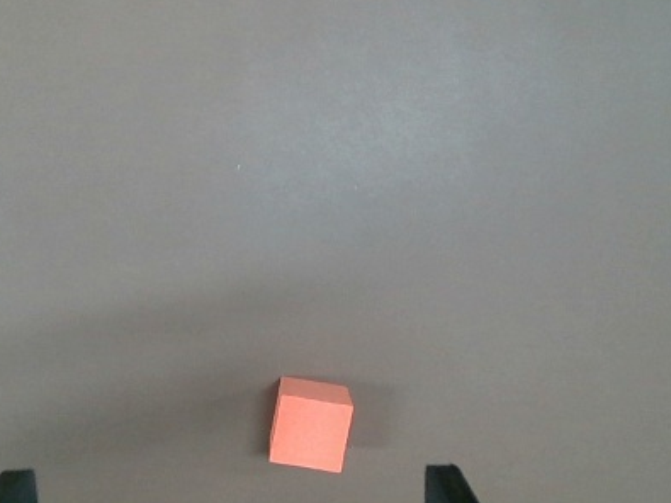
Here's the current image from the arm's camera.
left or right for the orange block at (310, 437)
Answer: Confirmed: right.
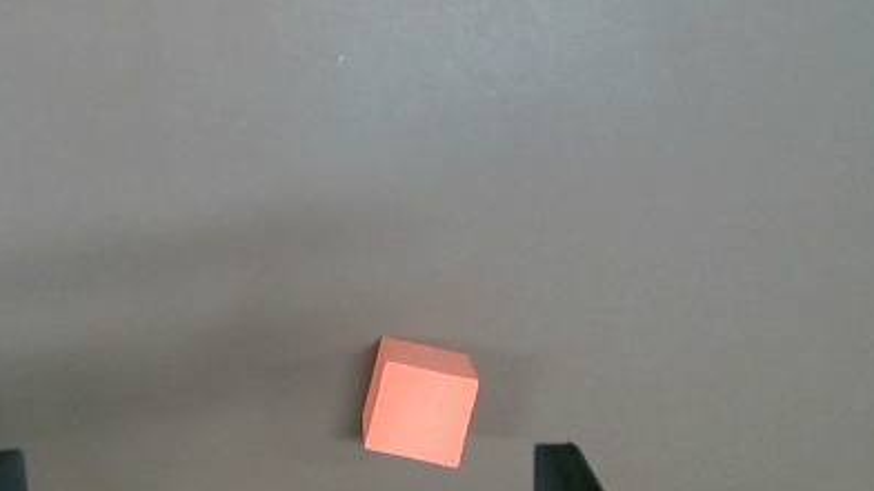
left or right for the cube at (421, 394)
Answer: Confirmed: right.
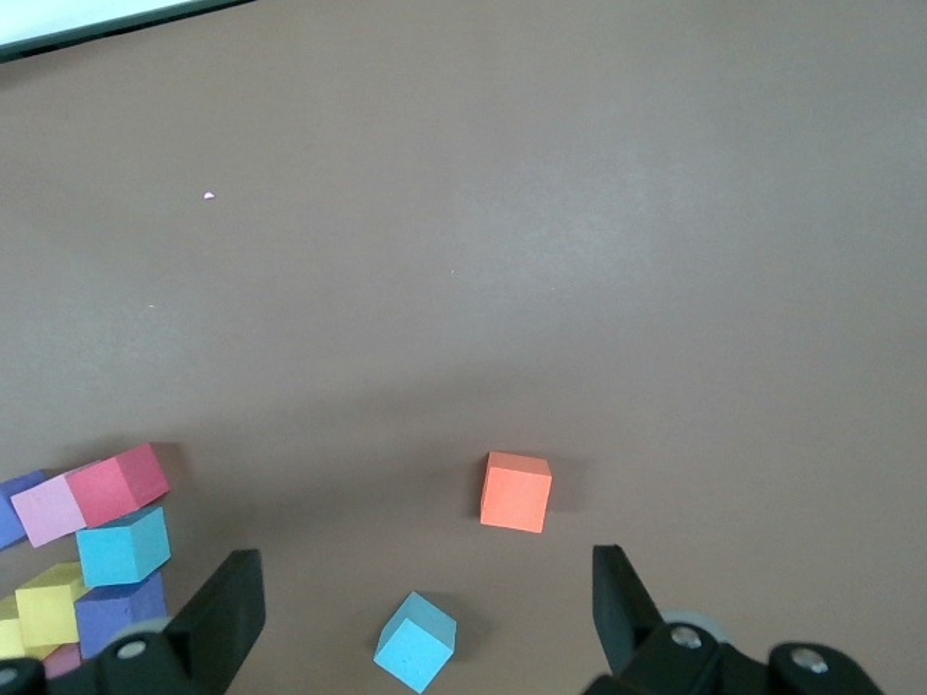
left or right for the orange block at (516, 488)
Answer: Confirmed: right.
